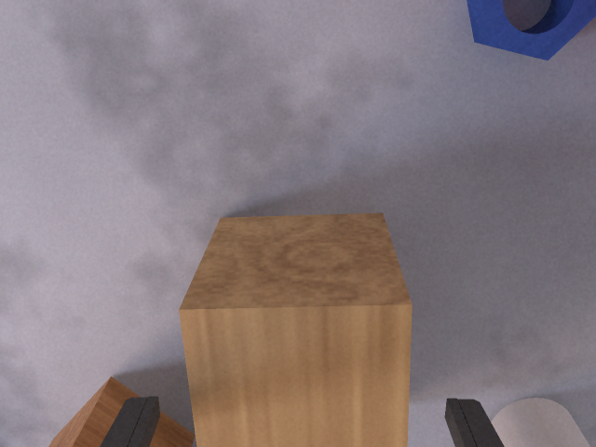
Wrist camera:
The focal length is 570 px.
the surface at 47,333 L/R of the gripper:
left
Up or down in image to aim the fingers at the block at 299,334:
up
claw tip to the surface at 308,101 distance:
3.1 inches
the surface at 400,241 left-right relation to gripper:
right
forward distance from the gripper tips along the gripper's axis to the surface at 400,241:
1.9 inches
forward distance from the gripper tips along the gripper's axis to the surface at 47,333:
2.0 inches
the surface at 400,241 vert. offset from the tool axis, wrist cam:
up by 0.9 inches
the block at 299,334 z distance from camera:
4.7 inches
